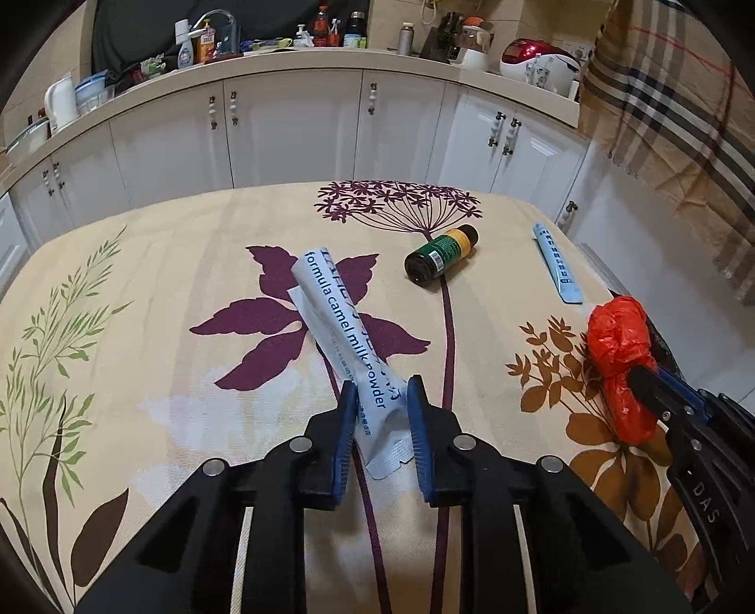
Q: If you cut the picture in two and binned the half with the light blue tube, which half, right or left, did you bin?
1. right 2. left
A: 1.
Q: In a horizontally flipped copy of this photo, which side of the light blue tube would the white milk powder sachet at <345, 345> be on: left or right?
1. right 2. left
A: 1.
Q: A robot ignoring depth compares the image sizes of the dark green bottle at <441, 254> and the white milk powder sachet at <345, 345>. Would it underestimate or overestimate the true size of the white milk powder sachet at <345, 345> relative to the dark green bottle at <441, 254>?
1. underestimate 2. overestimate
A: 2.
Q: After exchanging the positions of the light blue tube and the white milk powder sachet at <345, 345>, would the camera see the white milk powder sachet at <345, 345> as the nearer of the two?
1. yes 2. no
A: 2.
